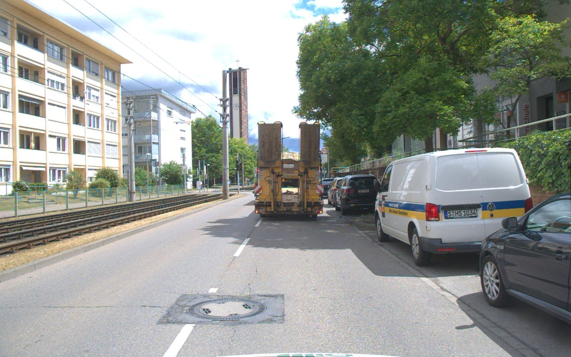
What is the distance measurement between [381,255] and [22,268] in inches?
262

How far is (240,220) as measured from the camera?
18.4m

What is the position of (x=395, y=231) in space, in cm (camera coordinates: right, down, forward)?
(231, 117, 1057)

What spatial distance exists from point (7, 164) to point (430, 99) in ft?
112

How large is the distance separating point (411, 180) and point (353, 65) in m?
5.63

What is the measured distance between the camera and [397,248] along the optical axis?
10.7 m

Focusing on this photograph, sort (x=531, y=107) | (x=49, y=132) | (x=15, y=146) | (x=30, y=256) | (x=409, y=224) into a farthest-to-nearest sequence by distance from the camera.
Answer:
(x=49, y=132) → (x=15, y=146) → (x=531, y=107) → (x=30, y=256) → (x=409, y=224)

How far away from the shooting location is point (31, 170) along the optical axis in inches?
1502

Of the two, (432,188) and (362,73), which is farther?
(362,73)

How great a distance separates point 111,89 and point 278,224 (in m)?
41.8

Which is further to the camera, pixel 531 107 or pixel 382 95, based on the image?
pixel 531 107

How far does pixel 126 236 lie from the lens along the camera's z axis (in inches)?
494

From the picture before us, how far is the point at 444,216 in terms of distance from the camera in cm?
786

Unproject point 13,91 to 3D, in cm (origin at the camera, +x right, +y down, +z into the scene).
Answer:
(-2114, -610, 3668)

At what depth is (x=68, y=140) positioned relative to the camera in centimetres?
4400

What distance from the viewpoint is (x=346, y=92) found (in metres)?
14.3

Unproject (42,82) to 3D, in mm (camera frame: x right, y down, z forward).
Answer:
(-20905, -7479, 40499)

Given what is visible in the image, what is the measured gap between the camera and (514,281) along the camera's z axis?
5350 mm

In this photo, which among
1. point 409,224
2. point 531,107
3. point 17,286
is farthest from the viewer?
point 531,107

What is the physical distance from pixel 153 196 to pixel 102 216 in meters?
18.6

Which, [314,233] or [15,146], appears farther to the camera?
[15,146]

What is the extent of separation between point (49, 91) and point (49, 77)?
1251mm

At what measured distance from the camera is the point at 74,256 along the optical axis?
9488 mm
